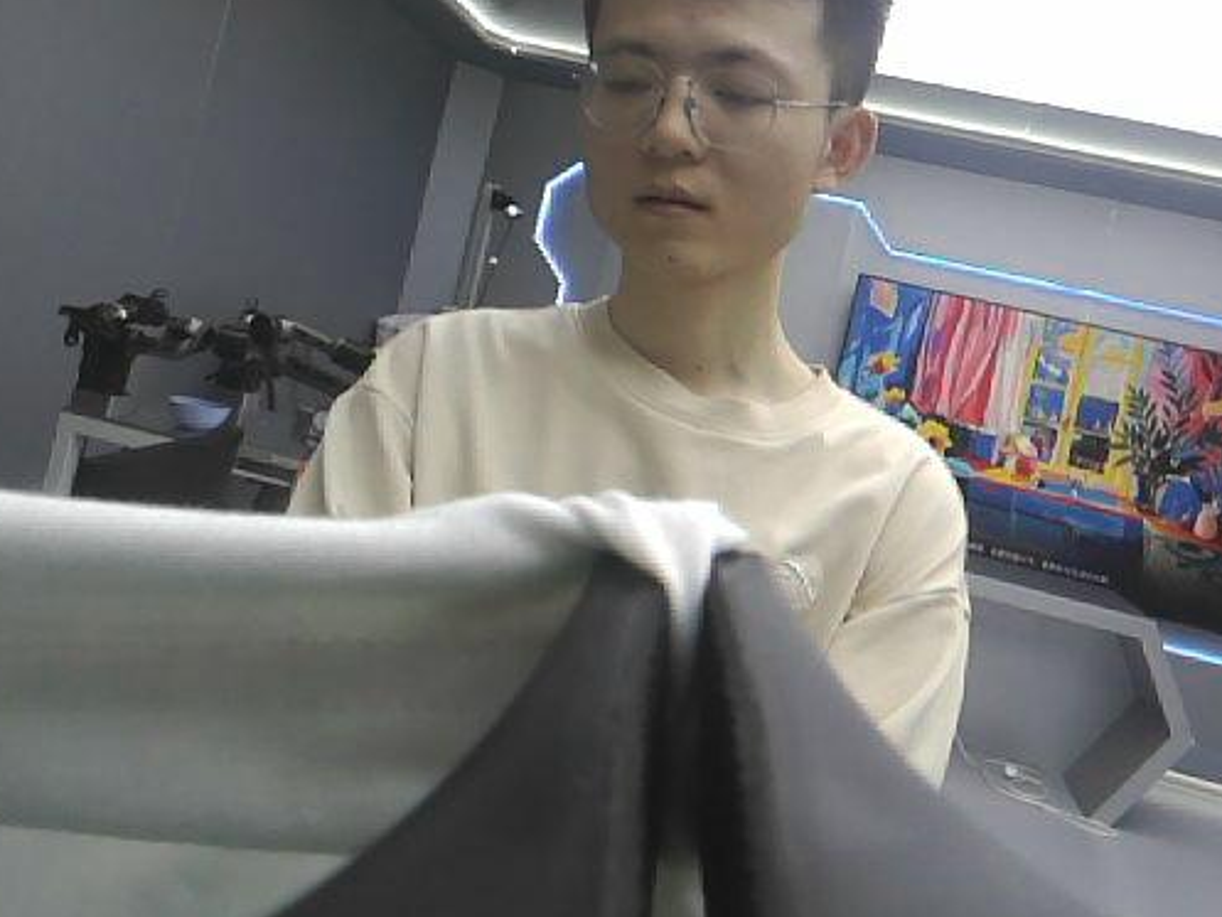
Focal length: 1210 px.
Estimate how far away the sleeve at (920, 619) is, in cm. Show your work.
Physical size ≈ 7.1 cm
Opposite edges: (853, 606), (967, 628)
Size in the image = √((967 - 853)² + (628 - 606)²) = 116 px
Distance = focal length × physical size / size in the image = 1210 × 7.1 / 116 = 74.1 cm
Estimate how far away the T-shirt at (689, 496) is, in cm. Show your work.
Physical size ≈ 43.5 cm
Opposite edges: (375, 364), (966, 613)
Size in the image = √((966 - 375)² + (613 - 364)²) = 641 px
Distance = focal length × physical size / size in the image = 1210 × 43.5 / 641 = 82.1 cm
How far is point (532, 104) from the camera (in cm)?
568.5
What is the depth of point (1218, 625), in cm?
475.4
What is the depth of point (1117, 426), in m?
4.87
